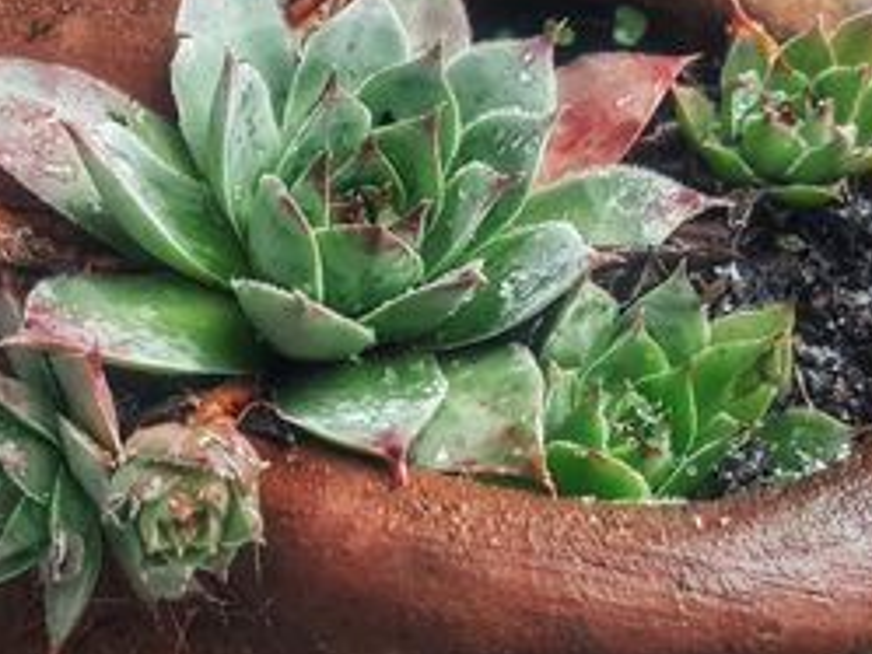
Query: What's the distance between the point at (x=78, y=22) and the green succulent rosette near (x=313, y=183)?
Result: about 5.5 centimeters
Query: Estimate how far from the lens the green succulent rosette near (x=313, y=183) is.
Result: about 38.7 centimeters
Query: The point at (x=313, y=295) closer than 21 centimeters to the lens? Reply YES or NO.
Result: NO
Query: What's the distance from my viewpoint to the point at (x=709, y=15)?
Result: about 44.8 centimeters
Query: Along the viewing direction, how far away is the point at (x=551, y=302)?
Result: about 40.0 centimeters
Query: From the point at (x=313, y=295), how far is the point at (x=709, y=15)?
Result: about 8.8 centimeters
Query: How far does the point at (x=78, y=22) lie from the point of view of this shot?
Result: about 42.8 centimeters
